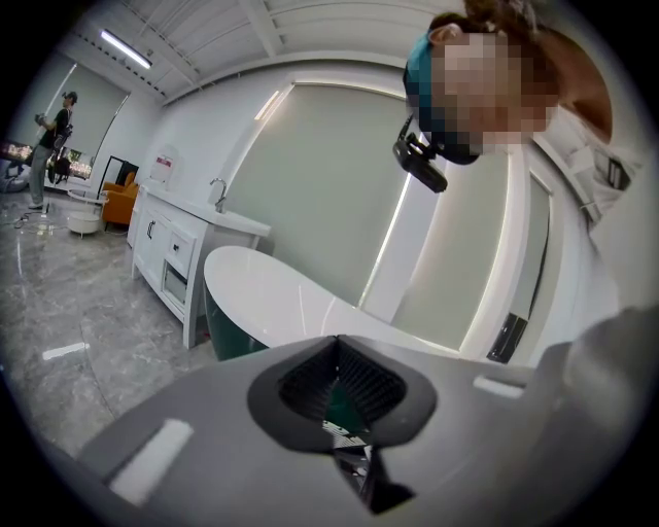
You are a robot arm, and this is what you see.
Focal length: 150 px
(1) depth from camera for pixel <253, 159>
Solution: Around 122.6 cm.
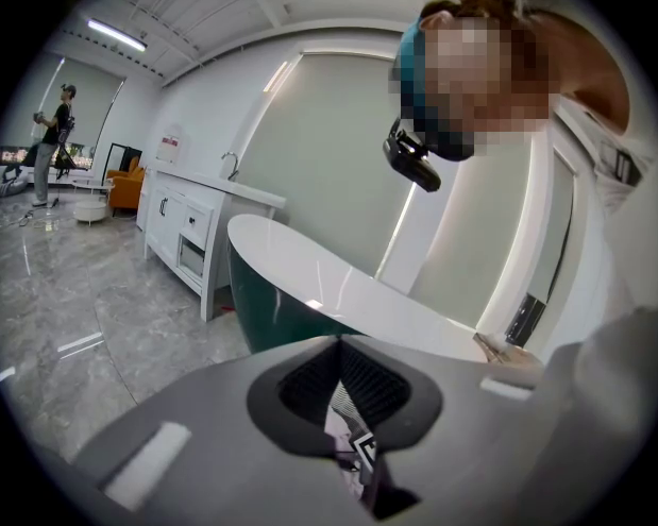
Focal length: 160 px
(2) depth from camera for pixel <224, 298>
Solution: Around 110.3 cm.
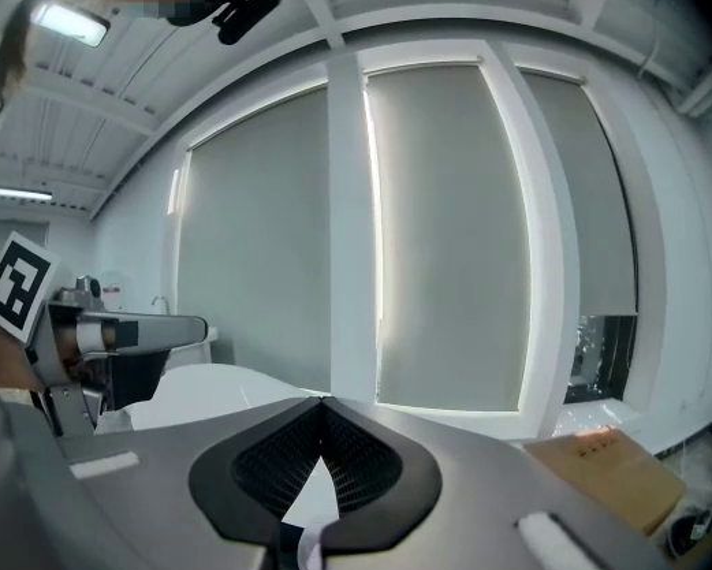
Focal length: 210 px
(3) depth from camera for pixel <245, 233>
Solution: Around 125.1 cm.
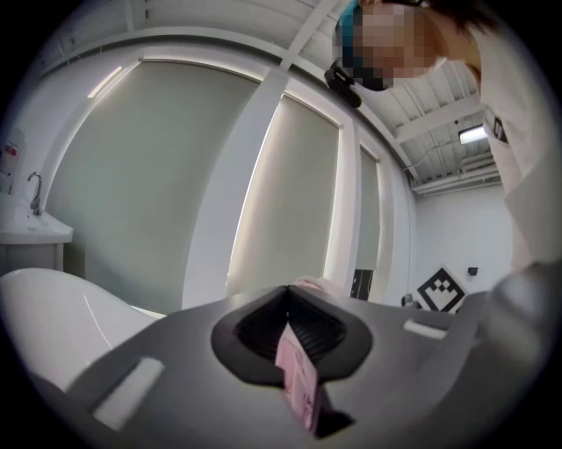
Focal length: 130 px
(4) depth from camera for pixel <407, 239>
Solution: Around 160.3 cm.
